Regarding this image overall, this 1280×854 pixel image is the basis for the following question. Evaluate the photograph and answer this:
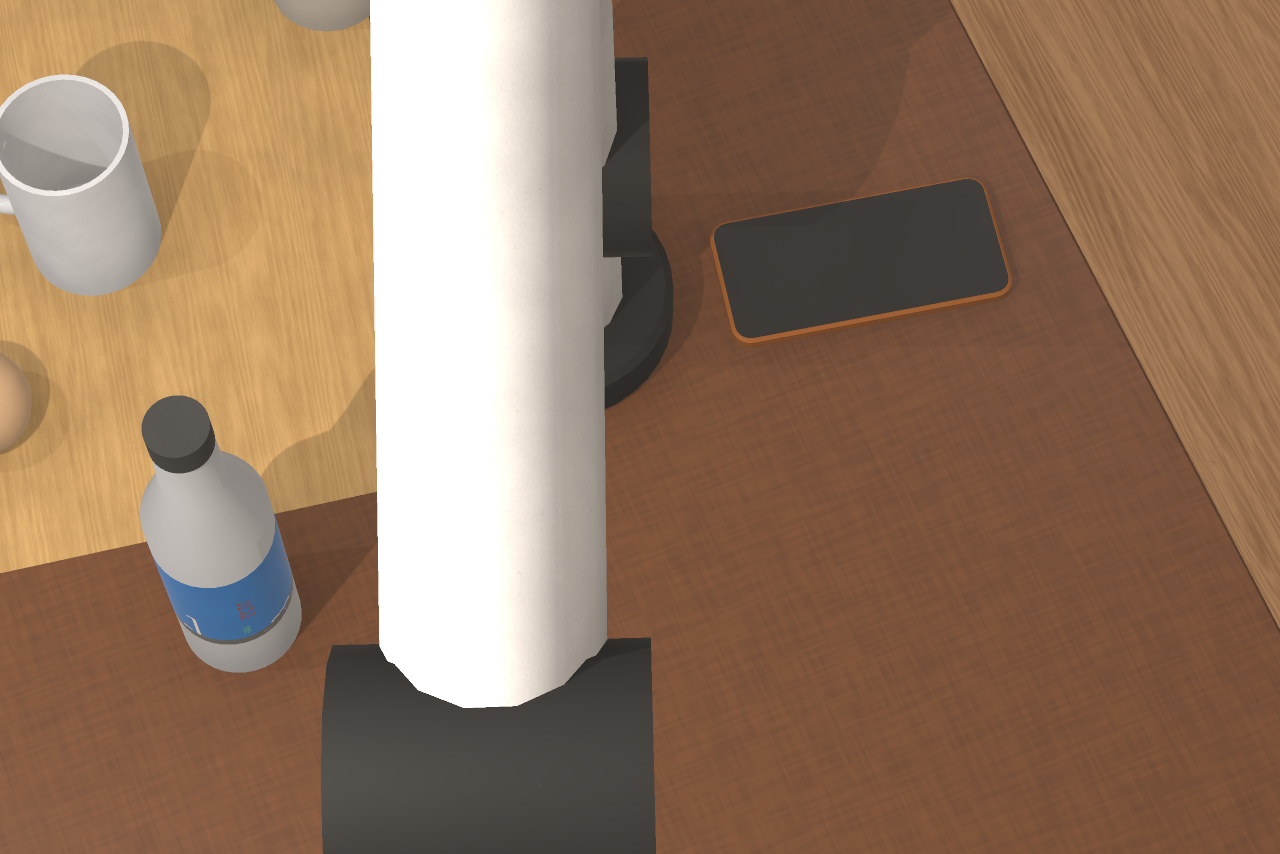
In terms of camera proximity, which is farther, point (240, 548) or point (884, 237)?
point (884, 237)

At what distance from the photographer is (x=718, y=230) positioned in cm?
167.5

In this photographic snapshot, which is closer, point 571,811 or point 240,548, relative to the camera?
point 571,811

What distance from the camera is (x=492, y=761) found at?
97.3 cm

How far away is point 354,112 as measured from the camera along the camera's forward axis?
171.6cm

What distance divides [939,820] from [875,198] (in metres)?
0.340

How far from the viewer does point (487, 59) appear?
972mm

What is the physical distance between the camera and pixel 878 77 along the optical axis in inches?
67.79

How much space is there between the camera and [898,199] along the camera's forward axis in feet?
5.517

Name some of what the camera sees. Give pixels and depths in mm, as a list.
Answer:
- bottle (216, 542): 1448 mm

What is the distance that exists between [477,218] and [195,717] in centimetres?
65.8

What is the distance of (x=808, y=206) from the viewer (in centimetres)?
168.2

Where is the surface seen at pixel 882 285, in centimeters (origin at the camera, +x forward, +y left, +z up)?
(166.1, -12.7, 7.4)

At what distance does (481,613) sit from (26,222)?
0.705 metres

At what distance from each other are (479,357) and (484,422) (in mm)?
20

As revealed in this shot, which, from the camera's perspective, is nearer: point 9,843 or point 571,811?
point 571,811

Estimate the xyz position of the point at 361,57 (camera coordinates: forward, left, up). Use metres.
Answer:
(1.730, 0.151, 0.201)

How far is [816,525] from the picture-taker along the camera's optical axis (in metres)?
1.614
